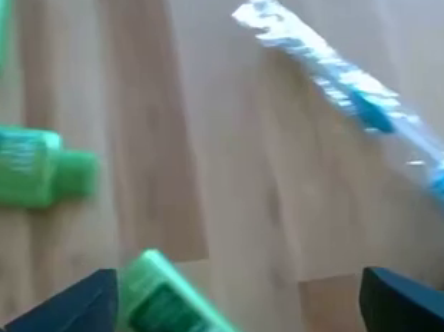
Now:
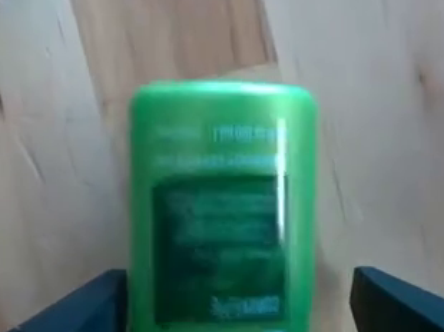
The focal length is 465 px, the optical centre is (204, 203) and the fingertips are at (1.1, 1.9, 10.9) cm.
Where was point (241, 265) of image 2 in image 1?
[183, 330]
